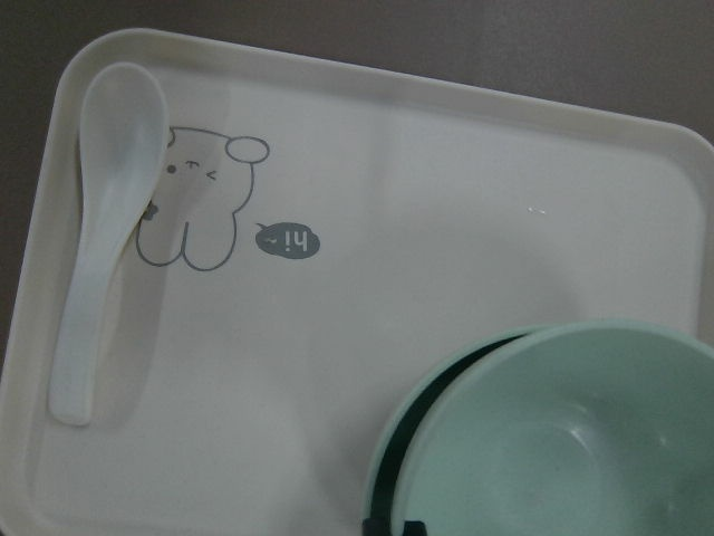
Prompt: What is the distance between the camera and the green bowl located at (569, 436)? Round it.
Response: 8 inches or so.

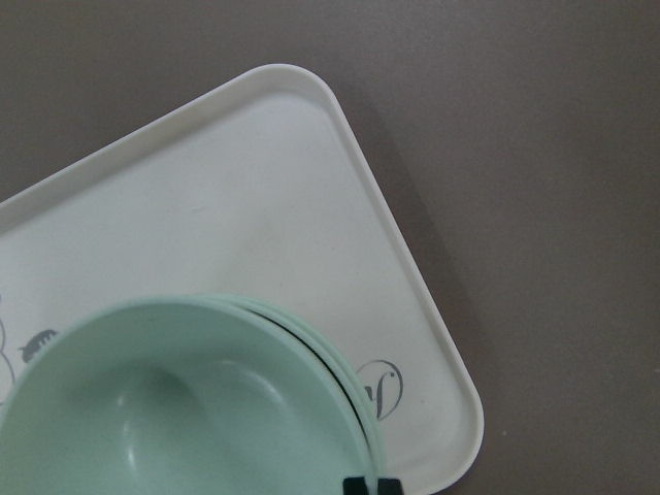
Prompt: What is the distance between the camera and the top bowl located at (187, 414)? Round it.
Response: 8 inches or so.

